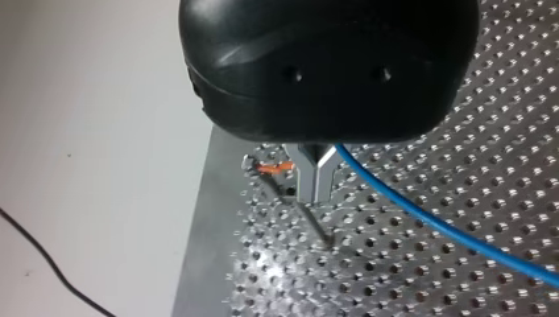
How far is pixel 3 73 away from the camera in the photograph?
162.3 centimetres

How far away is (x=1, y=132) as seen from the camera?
147.7cm

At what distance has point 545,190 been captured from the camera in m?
0.326

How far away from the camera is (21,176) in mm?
1362

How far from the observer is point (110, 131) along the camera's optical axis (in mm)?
1358

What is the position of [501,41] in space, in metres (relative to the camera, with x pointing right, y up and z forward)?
(0.212, 0.122, 0.390)

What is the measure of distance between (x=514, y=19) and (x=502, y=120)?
0.116 m

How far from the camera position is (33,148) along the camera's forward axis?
1406mm

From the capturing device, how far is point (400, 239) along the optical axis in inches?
13.42

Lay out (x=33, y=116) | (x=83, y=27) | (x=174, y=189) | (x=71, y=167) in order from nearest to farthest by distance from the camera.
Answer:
1. (x=174, y=189)
2. (x=71, y=167)
3. (x=33, y=116)
4. (x=83, y=27)

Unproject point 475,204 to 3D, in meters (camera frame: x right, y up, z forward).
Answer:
(0.162, -0.031, 0.339)

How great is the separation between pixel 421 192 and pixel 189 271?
22.4 centimetres

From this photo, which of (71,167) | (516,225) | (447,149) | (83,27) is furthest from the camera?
(83,27)

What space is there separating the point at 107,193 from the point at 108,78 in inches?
18.44

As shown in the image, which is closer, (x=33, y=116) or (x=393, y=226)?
(x=393, y=226)

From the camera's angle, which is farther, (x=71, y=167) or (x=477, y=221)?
(x=71, y=167)

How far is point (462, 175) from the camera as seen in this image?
349 millimetres

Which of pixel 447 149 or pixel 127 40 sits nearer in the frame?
pixel 447 149

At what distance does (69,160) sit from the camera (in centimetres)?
134.4

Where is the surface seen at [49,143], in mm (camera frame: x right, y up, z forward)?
(-811, 83, 1400)

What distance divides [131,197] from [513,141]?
3.579 feet

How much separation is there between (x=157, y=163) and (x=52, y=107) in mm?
550

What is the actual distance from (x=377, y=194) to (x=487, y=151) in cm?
10.1
